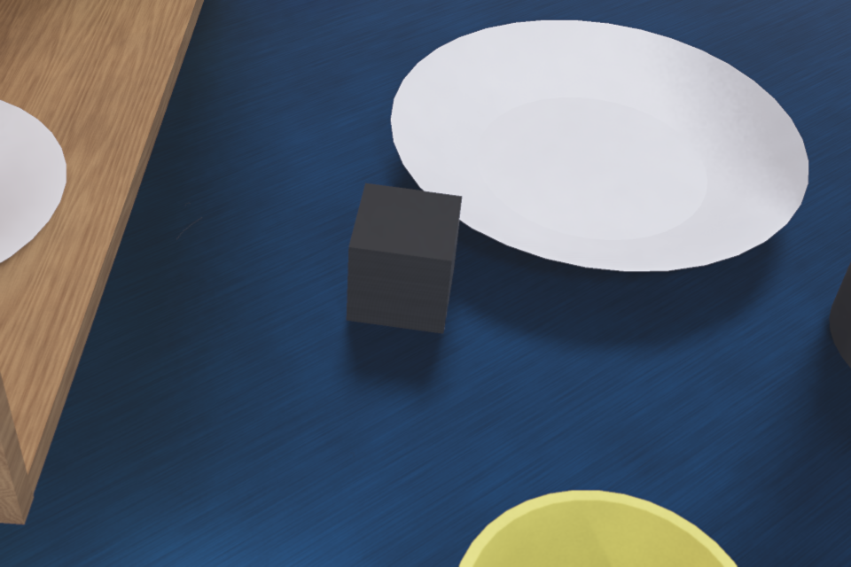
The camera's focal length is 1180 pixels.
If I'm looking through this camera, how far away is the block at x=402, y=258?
0.459 m.
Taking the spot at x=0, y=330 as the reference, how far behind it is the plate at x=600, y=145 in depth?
0.127 m.
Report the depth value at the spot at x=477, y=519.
0.419 m.
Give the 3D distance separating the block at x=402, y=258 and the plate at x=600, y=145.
0.165 m.
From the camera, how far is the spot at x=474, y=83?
0.596 m.
